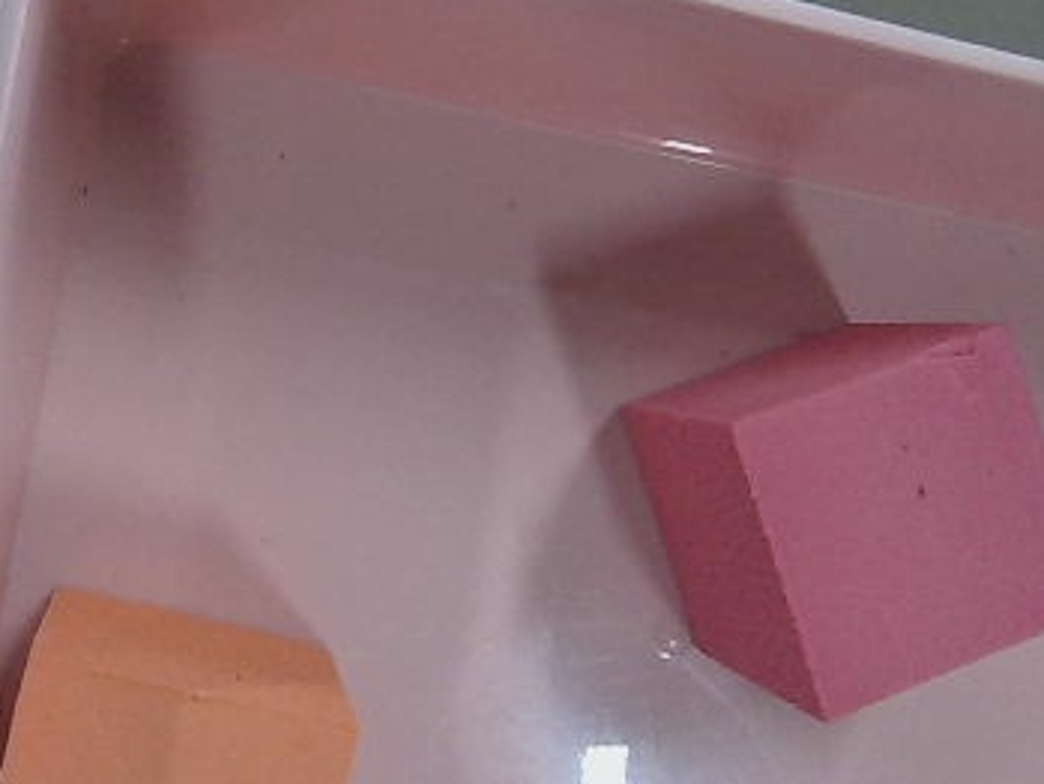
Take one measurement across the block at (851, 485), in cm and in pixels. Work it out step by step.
Actual span ≈ 8.0 cm
Edges: (805, 338), (914, 683)
Span in the image = √((914 - 805)² + (683 - 338)²) = 362 px
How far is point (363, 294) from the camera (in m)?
0.315
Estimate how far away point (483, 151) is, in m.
0.321
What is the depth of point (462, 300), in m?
0.320
